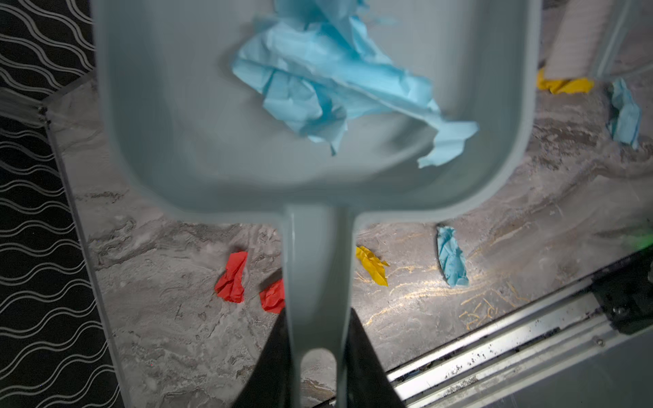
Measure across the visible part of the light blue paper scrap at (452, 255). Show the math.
Real size ≈ 3.6 cm
Edge pixels: (439, 258), (463, 254)
Apparent size = √((463 − 439)² + (258 − 254)²) = 24 px
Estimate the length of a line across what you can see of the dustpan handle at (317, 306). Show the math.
Real size ≈ 2.1 cm
Edge pixels: (285, 306), (350, 306)
Apparent size = 350 − 285 = 65 px
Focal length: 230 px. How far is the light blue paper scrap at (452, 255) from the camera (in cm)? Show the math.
Depth = focal length × real size ÷ apparent size = 230 × 3.6 ÷ 24 = 34.5 cm
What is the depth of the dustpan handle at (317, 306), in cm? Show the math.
Depth = focal length × real size ÷ apparent size = 230 × 2.1 ÷ 65 = 7.4 cm
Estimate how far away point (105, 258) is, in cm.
43.0
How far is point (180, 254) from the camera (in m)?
0.417
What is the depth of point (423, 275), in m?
0.368
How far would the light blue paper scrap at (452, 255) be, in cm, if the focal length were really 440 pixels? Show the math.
Depth = focal length × real size ÷ apparent size = 440 × 3.6 ÷ 24 = 66.0 cm
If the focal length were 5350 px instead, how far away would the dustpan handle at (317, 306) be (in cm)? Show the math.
Depth = focal length × real size ÷ apparent size = 5350 × 2.1 ÷ 65 = 172.8 cm
